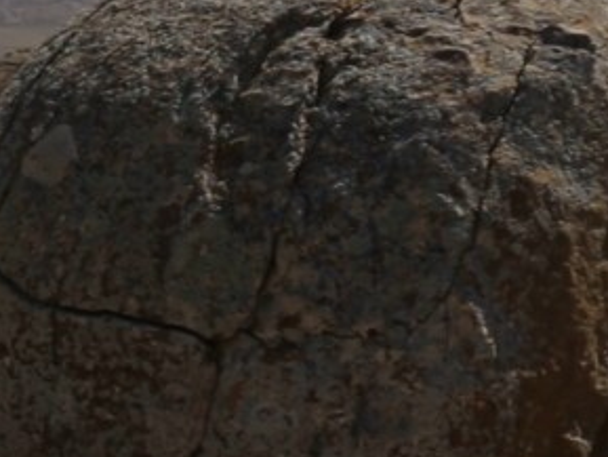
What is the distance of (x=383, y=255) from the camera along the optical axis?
19.7 ft

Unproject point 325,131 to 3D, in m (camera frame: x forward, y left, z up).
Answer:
(6.16, -0.06, 0.27)

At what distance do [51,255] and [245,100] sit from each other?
0.72 m

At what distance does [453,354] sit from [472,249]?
0.97 feet

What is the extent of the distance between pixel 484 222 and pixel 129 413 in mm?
1139

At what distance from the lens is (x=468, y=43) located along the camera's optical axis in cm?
637

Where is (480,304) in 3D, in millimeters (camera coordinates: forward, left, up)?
(6012, -484, -210)

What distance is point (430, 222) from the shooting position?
6031 millimetres

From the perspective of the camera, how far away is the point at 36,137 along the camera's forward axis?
644 cm

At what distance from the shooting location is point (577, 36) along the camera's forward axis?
21.3 feet

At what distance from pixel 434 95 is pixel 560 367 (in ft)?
2.77

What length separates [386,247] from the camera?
601 cm

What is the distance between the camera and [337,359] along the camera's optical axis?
5.98 meters

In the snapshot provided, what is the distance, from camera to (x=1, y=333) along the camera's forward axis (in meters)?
6.33

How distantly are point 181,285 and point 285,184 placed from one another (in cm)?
41

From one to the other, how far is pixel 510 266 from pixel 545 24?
85 centimetres

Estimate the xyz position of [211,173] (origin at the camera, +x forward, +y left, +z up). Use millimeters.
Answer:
(6138, 263, 156)

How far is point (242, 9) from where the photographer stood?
6502 millimetres
